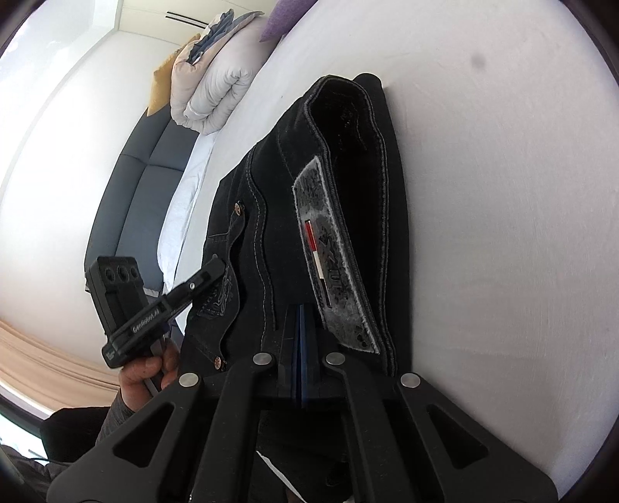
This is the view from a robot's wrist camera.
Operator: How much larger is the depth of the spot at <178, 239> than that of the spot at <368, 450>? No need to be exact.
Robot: 97 cm
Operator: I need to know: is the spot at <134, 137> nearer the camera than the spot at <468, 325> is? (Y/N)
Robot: N
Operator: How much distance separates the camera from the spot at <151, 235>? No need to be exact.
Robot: 125 cm
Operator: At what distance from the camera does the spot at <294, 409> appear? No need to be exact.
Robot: 7 cm
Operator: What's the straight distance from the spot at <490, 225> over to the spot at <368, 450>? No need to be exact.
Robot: 8 cm
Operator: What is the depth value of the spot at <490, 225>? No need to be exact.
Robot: 6 cm
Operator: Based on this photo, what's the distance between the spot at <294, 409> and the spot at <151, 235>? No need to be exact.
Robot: 152 cm
